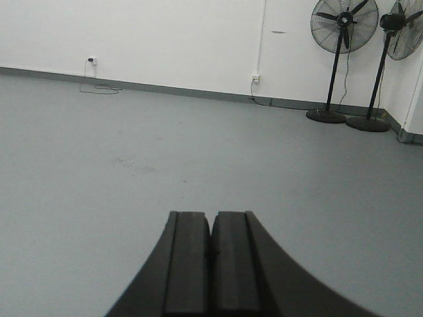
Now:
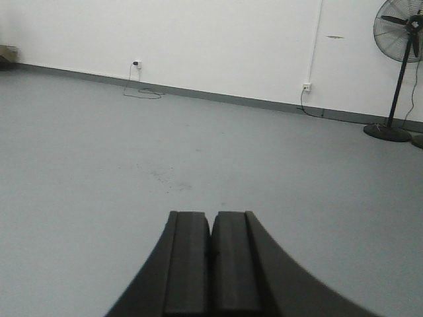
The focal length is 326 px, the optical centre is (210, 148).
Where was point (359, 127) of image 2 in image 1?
[302, 112]
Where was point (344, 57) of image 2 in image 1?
[286, 51]
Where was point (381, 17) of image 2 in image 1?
[317, 14]
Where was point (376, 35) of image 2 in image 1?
[313, 30]
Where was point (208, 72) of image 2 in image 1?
[164, 67]
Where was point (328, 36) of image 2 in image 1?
[272, 31]
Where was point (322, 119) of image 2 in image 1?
[270, 107]
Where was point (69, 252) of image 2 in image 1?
[46, 229]
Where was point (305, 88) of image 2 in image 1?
[254, 80]
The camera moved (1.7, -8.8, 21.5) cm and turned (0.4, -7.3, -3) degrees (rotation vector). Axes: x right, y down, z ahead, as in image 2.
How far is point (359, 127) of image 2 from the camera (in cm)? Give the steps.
Match in image 1: (302, 112)
Lens distortion: small
Without the rotation = (302, 112) rotated by (-0.4, 7.3, 3) degrees = (350, 119)
Disparity in x = 350 - 359 = -9 px, too small to triangulate
Estimated depth ≈ 325.1 cm
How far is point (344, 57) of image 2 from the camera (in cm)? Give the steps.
Match in image 1: (286, 51)
Lens distortion: small
Without the rotation = (286, 51) rotated by (-0.4, 7.3, 3) degrees = (336, 55)
Disparity in x = 336 - 344 = -8 px, too small to triangulate
Estimated depth ≈ 325.3 cm
